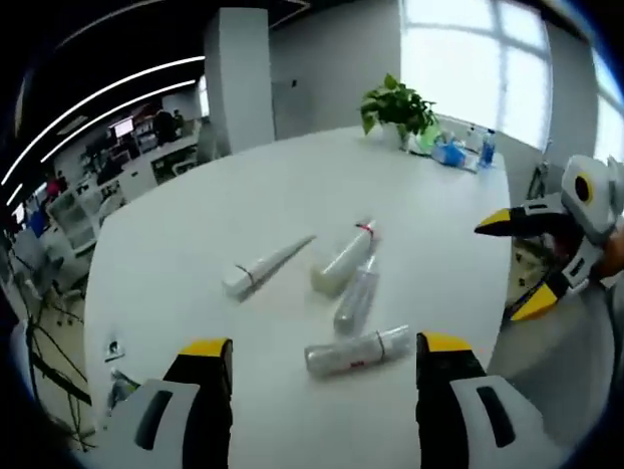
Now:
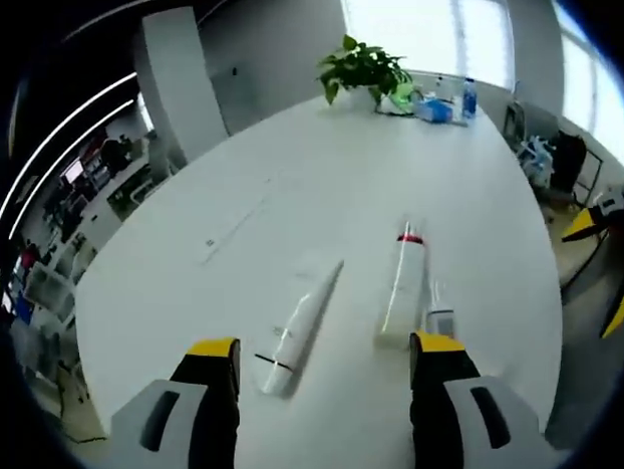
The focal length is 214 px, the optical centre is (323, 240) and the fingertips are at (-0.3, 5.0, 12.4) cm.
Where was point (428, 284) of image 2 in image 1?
[368, 257]
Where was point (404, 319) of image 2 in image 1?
[340, 271]
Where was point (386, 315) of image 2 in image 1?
[326, 262]
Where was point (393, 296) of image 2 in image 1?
[339, 257]
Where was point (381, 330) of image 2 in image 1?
[321, 272]
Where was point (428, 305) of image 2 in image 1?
[359, 266]
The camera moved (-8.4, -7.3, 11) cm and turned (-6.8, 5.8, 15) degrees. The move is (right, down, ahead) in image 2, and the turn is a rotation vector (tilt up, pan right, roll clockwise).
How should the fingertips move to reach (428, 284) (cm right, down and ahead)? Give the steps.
In image 1: (368, 257)
Lens distortion: too large to triangulate
Depth by eye ≈ 21.5 cm
Right of the camera ≈ 11.8 cm
Down from the camera ≈ 5.0 cm
Offset = (right, down, depth) - fingertips = (11.8, 5.0, 21.5) - (-0.3, 5.0, 12.4) = (12.1, 0.0, 9.1) cm
Between the fingers? no
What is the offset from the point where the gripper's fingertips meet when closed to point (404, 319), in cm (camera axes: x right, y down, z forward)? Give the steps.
In image 1: (340, 271)
Lens distortion: too large to triangulate
Depth by eye ≈ 17.6 cm
Right of the camera ≈ 7.4 cm
Down from the camera ≈ 7.3 cm
Offset = (right, down, depth) - fingertips = (7.4, 7.3, 17.6) - (-0.3, 5.0, 12.4) = (7.7, 2.3, 5.2) cm
Between the fingers? no
